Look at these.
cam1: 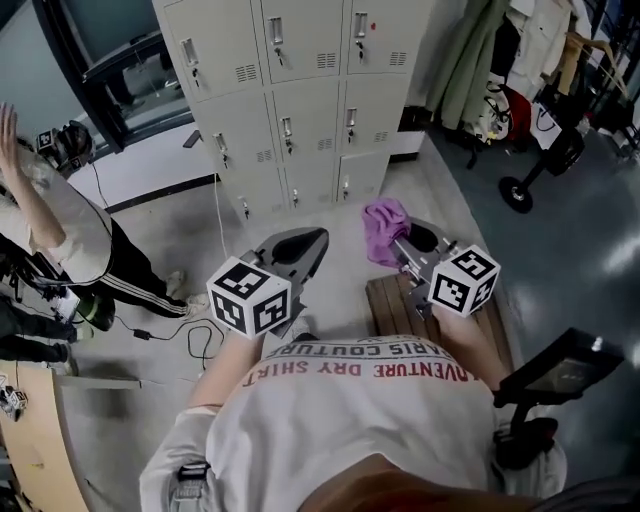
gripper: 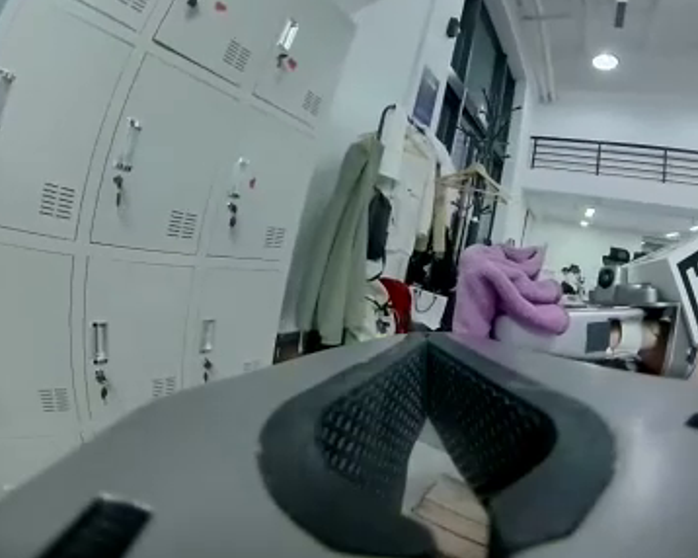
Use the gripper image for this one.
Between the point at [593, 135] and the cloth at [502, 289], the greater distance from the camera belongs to the point at [593, 135].
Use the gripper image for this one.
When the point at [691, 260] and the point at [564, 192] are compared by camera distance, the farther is the point at [564, 192].
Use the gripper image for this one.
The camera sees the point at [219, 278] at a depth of 2.9 feet.
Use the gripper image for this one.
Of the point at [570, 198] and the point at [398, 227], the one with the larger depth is the point at [570, 198].
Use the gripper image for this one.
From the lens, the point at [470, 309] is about 0.6 feet away.
